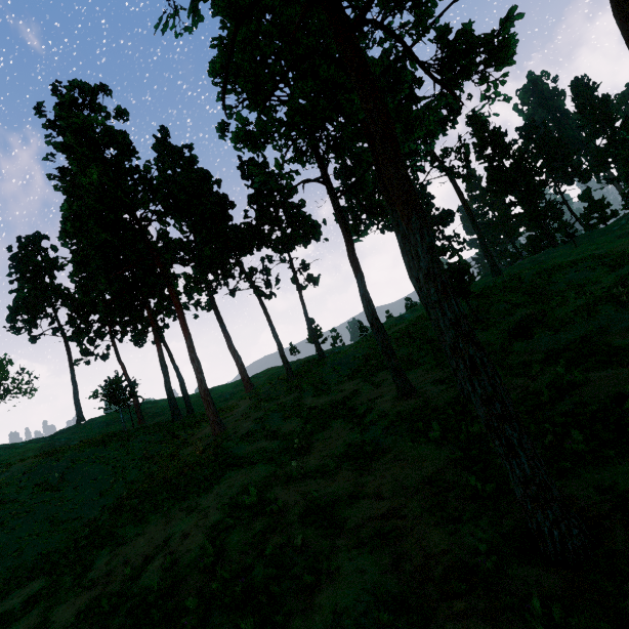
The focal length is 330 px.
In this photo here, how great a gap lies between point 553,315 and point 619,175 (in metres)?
69.7

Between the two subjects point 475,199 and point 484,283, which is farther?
point 475,199

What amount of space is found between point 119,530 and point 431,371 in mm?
17725

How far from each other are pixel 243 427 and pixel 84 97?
98.5 ft

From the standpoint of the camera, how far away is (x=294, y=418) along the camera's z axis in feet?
66.7

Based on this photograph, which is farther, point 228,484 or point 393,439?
point 228,484

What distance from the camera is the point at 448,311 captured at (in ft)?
19.5

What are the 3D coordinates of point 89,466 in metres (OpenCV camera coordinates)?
(-16.53, 11.16, 23.95)

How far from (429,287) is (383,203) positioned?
1389 centimetres

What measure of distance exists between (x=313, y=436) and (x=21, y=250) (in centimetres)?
5858

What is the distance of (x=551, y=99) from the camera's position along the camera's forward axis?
255 ft

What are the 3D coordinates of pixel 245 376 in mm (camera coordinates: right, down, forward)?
(-8478, 7565, 39995)

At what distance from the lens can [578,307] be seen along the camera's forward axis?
52.2 feet

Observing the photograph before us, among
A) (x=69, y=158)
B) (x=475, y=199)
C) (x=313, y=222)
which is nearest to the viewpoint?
(x=69, y=158)

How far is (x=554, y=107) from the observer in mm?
76674

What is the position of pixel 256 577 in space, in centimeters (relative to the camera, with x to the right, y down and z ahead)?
(-127, 573, 719)

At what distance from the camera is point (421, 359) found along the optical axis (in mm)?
21954

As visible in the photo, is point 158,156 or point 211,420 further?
point 158,156

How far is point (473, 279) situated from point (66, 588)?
88.2 feet

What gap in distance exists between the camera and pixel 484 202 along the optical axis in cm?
7397

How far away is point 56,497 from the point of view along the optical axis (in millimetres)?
21499

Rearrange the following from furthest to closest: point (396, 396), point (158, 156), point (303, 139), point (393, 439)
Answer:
point (158, 156) → point (396, 396) → point (303, 139) → point (393, 439)

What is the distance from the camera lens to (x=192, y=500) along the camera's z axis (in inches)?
606
